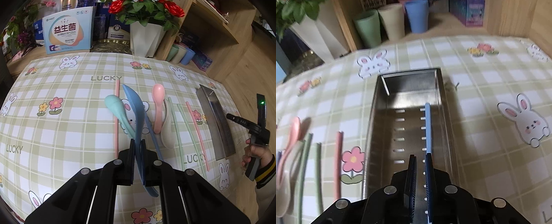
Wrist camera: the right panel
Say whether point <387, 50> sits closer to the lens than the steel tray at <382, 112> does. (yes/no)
No.
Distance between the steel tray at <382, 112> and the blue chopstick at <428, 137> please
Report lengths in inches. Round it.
3 inches.
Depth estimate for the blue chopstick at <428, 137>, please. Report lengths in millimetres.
199 millimetres.
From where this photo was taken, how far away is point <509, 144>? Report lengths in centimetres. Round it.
18 centimetres.
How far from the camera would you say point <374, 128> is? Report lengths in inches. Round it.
7 inches.
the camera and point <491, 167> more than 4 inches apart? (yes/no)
Yes.
